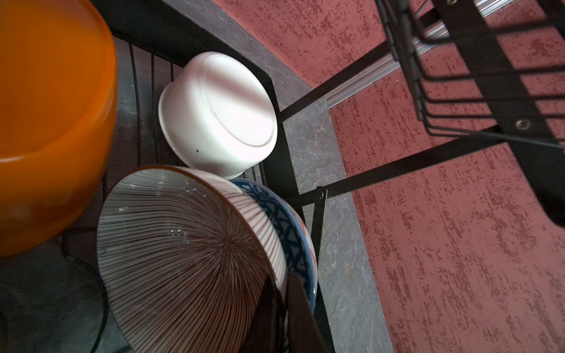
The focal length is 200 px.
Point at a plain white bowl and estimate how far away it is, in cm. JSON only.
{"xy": [216, 112], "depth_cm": 15.4}
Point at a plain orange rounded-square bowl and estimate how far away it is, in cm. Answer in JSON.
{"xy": [57, 58], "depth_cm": 6.8}
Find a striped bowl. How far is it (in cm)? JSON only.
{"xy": [191, 253], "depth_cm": 13.7}
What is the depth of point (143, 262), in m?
0.13
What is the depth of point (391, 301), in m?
0.54
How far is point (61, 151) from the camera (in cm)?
6.3
